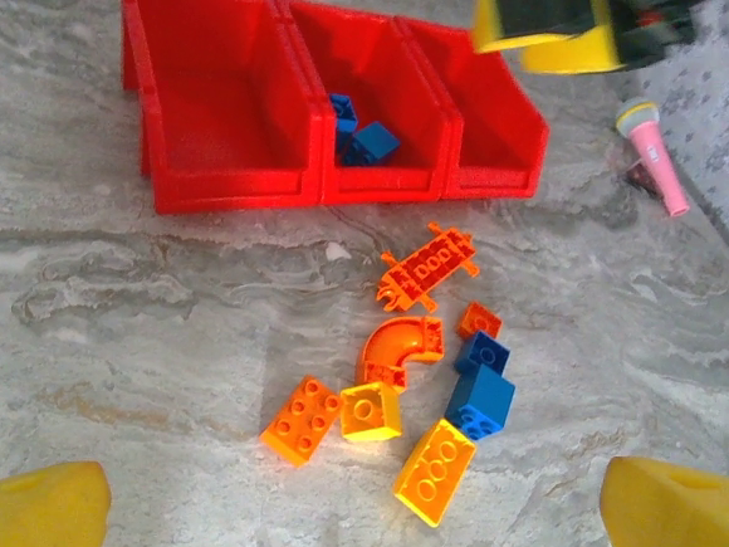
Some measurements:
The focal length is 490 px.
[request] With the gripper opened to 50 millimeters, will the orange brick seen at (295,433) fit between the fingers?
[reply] yes
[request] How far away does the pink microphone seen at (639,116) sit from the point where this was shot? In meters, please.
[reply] 0.66 meters
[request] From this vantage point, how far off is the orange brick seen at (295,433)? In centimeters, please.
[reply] 30 centimeters
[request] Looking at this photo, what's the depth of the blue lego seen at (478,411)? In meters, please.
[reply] 0.34 meters
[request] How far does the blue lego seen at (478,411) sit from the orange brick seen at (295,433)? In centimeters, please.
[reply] 13 centimeters
